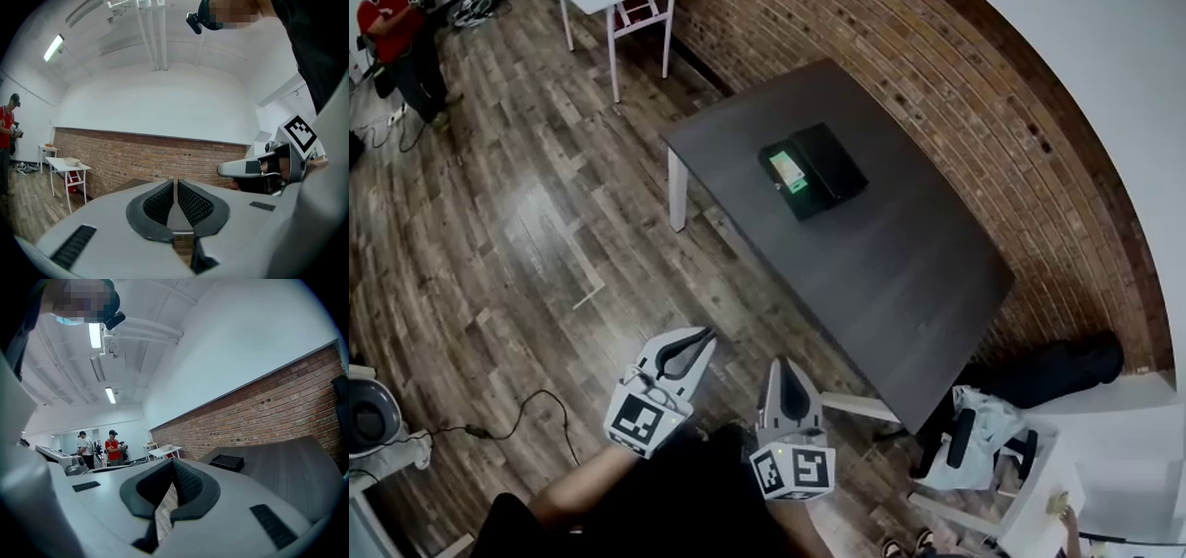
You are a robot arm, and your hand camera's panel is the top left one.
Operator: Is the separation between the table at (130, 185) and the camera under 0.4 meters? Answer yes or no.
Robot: no
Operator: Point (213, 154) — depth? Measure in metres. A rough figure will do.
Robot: 1.2 meters
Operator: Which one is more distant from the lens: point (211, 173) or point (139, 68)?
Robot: point (139, 68)
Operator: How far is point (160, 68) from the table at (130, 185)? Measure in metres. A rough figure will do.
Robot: 2.1 meters
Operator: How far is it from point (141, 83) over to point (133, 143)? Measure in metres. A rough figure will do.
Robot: 1.1 meters
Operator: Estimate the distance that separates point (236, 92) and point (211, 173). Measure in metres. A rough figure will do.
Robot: 1.6 meters
